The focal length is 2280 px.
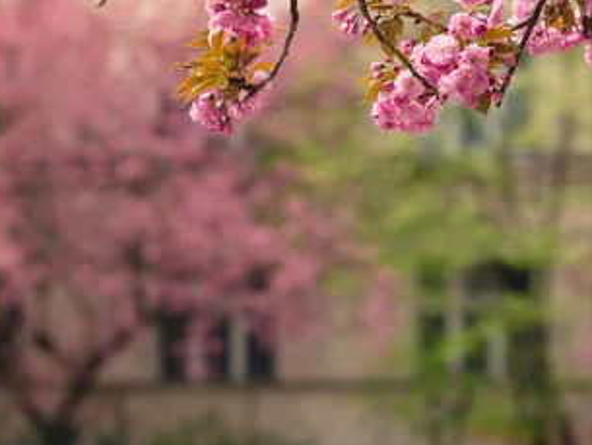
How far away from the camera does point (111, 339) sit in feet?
123

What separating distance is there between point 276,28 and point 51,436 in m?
32.8

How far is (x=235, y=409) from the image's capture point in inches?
1562

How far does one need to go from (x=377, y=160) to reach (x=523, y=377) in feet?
14.1

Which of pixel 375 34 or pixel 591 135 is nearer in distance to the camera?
pixel 375 34

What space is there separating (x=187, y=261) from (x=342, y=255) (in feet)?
8.61

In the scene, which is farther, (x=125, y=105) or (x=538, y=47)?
(x=125, y=105)

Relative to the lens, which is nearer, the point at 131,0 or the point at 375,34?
the point at 375,34

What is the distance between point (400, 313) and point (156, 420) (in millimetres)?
4670

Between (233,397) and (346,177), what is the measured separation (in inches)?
212

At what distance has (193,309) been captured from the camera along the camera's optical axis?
37.8 m

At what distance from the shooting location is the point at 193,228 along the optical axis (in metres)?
36.7

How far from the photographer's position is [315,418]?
3982 cm

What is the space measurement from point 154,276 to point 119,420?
11.6 ft

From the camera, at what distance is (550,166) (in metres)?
38.4

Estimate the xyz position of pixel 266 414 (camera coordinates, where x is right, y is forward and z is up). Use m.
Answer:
(-0.51, 39.67, -3.34)

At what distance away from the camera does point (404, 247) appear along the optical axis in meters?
36.4

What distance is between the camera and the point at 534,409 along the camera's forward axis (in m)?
37.0

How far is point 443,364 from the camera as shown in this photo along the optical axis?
37291 mm

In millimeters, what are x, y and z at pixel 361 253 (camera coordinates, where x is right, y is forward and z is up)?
(1060, 36745, -500)

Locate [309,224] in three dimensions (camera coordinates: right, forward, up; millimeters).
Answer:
(222, 37349, -32)
